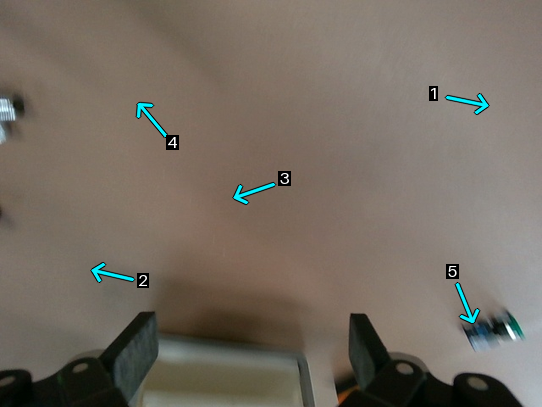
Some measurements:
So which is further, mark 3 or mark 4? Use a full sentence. Of mark 3 and mark 4, the more remote from the camera is mark 3.
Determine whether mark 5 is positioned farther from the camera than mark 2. yep
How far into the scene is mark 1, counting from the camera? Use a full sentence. Seen from the camera, mark 1 lies at a depth of 29.5 cm.
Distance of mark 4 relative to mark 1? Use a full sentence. distance from mark 1 to mark 4 is roughly 30.8 cm
